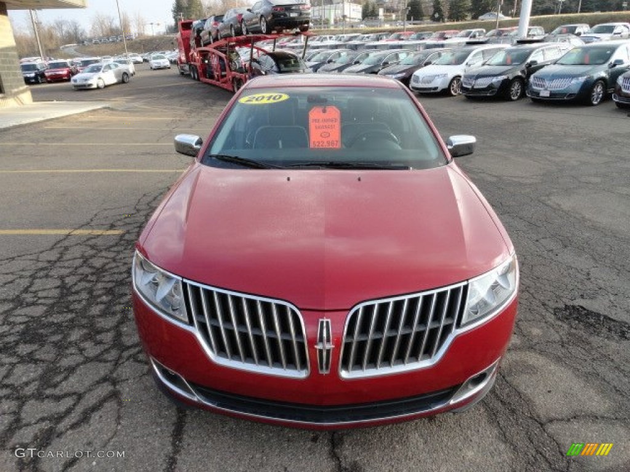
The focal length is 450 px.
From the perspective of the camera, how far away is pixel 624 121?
10625 millimetres

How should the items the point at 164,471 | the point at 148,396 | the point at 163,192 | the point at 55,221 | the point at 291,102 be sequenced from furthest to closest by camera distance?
the point at 163,192
the point at 55,221
the point at 291,102
the point at 148,396
the point at 164,471

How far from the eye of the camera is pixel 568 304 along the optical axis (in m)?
3.41

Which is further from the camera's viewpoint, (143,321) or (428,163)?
(428,163)

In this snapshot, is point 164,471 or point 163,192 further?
point 163,192

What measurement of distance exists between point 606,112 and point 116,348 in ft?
43.0

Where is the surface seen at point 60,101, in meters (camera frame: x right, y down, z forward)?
(-10.75, -5.68, 19.09)

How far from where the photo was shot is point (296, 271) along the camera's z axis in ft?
6.33

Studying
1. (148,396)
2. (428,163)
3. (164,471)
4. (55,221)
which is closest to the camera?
(164,471)

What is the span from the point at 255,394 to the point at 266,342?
0.83 ft

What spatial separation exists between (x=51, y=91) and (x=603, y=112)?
26978 mm

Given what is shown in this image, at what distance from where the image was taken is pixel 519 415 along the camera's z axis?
238cm

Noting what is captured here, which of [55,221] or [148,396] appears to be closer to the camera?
[148,396]

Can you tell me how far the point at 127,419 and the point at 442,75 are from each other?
641 inches

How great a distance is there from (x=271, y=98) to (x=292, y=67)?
14.7 metres

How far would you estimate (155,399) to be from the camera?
8.19 feet

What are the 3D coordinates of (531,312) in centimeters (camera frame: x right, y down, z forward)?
(159, 56, 332)

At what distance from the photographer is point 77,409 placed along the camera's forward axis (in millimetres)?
2430

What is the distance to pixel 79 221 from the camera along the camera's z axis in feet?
17.0

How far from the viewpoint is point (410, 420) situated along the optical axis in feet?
6.57

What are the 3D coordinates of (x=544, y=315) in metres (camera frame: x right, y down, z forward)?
(1.66, 0.58, 3.28)

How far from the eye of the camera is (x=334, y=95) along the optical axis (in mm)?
3584

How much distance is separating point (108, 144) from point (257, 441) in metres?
9.35
